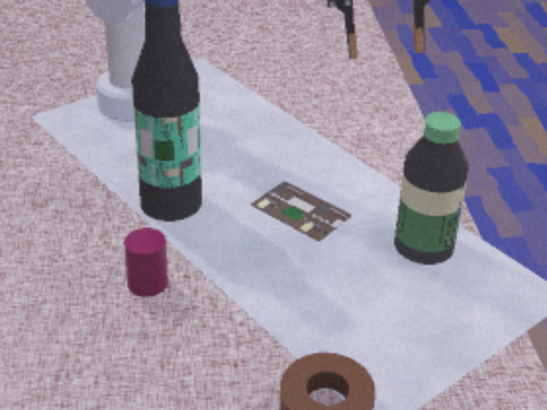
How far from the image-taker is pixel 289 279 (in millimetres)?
787

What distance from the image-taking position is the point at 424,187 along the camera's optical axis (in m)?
0.759

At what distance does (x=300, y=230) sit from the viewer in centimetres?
84.1

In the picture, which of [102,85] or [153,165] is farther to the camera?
[102,85]

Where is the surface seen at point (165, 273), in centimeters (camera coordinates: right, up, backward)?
(-9.2, -5.8, -76.5)

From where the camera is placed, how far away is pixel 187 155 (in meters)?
0.811

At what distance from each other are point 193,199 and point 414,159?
0.218m

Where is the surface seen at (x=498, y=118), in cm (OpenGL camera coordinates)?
(65.1, 24.8, -253.8)

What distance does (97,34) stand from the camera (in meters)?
1.163

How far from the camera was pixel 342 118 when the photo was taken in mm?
1008

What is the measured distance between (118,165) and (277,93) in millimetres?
230

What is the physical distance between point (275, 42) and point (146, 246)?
494 millimetres

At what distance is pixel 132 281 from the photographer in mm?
760

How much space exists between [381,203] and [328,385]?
0.247m

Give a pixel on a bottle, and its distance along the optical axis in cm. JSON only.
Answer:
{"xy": [432, 193], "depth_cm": 75.9}

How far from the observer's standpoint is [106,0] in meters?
0.908

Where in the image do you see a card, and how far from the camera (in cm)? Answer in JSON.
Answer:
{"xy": [300, 210], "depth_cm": 86.5}
